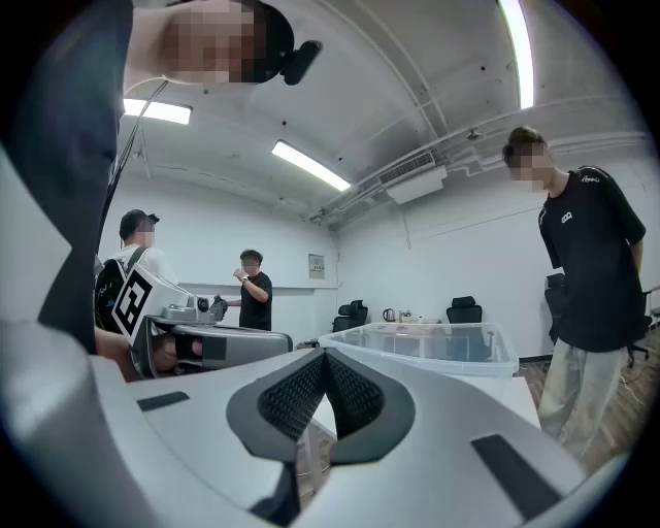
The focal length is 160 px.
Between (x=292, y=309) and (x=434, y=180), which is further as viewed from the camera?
(x=292, y=309)

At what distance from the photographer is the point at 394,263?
9.087 feet

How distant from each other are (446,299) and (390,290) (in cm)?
97.9

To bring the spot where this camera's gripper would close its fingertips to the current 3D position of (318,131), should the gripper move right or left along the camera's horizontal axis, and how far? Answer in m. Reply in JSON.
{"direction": "left", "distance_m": 0.155}

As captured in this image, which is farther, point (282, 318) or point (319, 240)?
point (319, 240)

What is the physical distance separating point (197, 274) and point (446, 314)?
372.8 centimetres

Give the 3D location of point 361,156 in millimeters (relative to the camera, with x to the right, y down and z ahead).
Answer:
(506, -1754, 2200)

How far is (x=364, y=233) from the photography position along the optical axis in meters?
3.32

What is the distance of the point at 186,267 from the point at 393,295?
11.037 ft

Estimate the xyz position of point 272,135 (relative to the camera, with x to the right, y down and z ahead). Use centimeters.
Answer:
(-75.6, -170.2, 164.0)

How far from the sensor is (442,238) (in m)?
2.19

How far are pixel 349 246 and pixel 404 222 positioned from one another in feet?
4.47

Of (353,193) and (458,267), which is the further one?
(353,193)

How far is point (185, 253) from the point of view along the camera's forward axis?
5.687ft

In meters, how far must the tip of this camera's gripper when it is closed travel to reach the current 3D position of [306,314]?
3.09

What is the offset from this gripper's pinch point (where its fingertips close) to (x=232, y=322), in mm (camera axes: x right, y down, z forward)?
(-1457, 814, 1933)

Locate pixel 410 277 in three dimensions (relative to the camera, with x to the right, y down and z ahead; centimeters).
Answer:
(140.1, 23.2, 252.1)

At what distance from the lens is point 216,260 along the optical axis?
203.1 cm

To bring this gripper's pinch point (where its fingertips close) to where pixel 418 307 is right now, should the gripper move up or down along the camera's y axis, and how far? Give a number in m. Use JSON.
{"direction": "down", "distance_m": 0.672}

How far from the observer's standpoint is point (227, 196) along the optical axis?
222.2cm

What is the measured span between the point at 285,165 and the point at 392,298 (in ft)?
9.56

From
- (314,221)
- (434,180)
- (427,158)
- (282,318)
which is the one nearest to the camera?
(427,158)

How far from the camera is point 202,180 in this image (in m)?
1.84

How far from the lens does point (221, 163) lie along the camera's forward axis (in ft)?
5.97

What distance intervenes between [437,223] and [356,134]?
189.3 cm

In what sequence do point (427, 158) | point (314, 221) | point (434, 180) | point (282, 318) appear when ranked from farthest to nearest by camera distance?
1. point (314, 221)
2. point (282, 318)
3. point (434, 180)
4. point (427, 158)

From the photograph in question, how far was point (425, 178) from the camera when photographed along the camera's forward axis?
1946 mm
